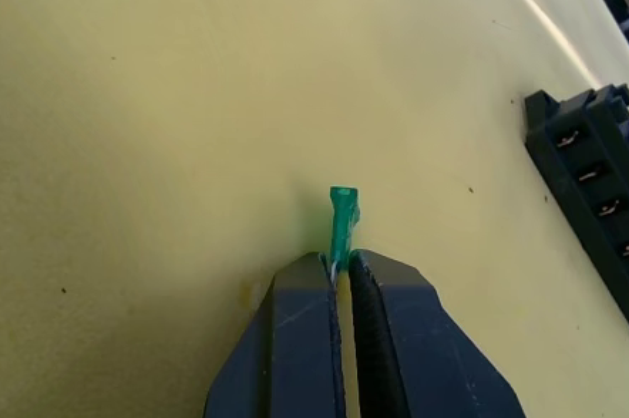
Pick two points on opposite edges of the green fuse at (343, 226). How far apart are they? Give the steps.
True size ≈ 1.5 cm
Opposite edges: (342, 269), (345, 187)
Apparent size = sqrt((345 - 342)^2 + (269 - 187)^2) = 82 px
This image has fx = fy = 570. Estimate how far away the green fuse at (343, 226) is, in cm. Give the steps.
Distance from the camera = focal length * true size / apparent size = 570 * 1.5 / 82 = 10.4 cm
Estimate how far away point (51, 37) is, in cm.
8.9
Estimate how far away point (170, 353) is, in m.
0.079
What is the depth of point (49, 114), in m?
0.083
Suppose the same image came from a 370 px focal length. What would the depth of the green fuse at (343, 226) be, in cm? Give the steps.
Distance from the camera = focal length * true size / apparent size = 370 * 1.5 / 82 = 6.8 cm
